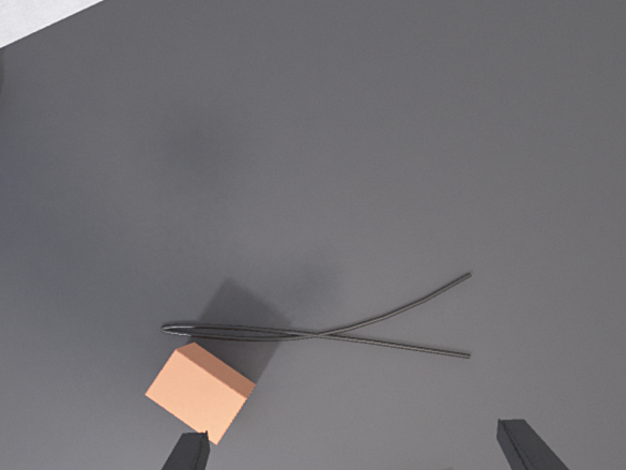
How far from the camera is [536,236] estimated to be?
0.447 meters

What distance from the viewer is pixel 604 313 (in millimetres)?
437

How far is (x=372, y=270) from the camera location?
443mm

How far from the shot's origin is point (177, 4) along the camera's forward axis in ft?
1.570

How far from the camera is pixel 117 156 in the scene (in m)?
0.458

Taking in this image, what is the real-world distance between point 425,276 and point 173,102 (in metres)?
0.296

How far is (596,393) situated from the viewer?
1.404ft

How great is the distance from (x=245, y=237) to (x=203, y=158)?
87 mm

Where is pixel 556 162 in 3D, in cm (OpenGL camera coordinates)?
(23.6, 7.0, -45.6)

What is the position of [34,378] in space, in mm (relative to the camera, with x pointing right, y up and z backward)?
(-251, -129, -432)

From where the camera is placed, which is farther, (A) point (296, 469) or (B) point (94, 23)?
(B) point (94, 23)

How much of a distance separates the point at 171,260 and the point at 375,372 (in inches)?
8.41

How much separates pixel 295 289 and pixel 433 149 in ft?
0.621

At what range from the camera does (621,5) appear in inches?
18.76

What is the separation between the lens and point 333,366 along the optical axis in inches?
17.01
